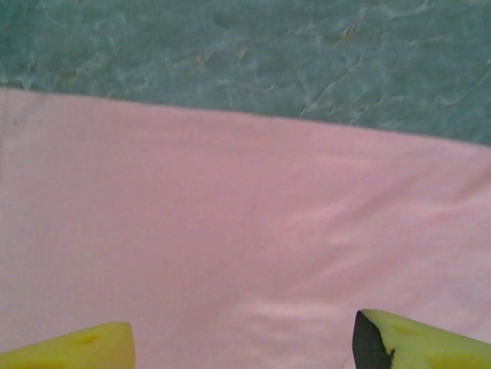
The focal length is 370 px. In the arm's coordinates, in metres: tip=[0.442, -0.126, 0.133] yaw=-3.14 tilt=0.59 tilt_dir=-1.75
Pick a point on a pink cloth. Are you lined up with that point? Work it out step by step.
Pink cloth: pixel (237, 234)
Going straight down, the gripper lands at: (219, 282)
Error right in the picture ≈ 0.010 m
Error up in the picture ≈ 0.027 m
Picture right, in the arm's axes = (cos(yaw), sin(yaw)) = (cos(-3.14), sin(-3.14)) = (-1.000, -0.002)
Picture up, in the arm's axes = (-sin(yaw), cos(yaw)) = (0.002, -1.000)
Move = error right × picture right + error up × picture up = 0.010 × (-1.000, -0.002) + 0.027 × (0.002, -1.000) = (-0.010, -0.027) m
New position = tip + move = (0.442, -0.126) + (-0.010, -0.027) = (0.432, -0.153) m
Length of the move = √((-0.010)² + (-0.027)²) = 0.029 m
Lined up (within 0.02 m)? 0.029 ≥ 0.02, so no
